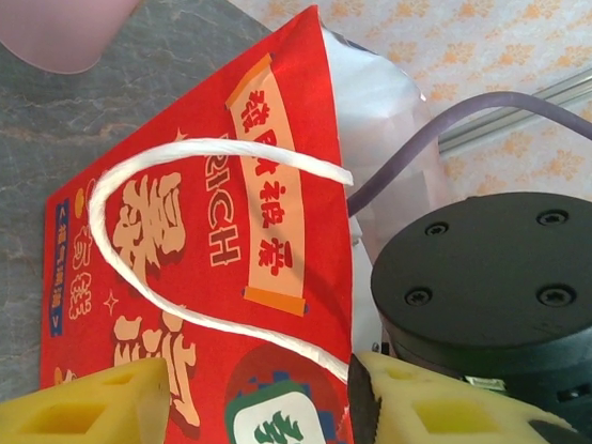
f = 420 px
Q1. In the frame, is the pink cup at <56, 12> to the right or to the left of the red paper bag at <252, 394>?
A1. left

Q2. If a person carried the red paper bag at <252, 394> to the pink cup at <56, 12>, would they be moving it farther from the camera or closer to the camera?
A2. farther

